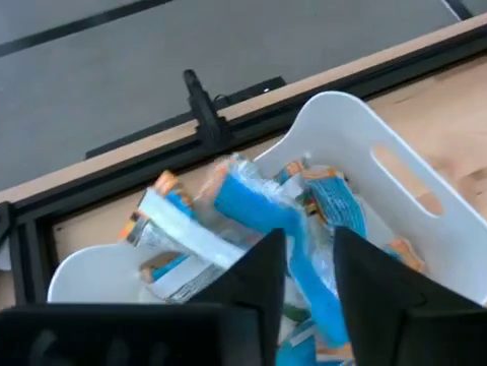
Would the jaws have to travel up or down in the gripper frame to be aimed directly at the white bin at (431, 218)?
In gripper coordinates, the vertical direction toward the white bin at (431, 218) is down.
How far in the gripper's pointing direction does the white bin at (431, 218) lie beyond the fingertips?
The fingertips would come level with the white bin at (431, 218) after a forward move of 8 cm.
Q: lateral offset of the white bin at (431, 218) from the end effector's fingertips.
Laterally, the white bin at (431, 218) lies away from the gripper tips by 8 cm right.
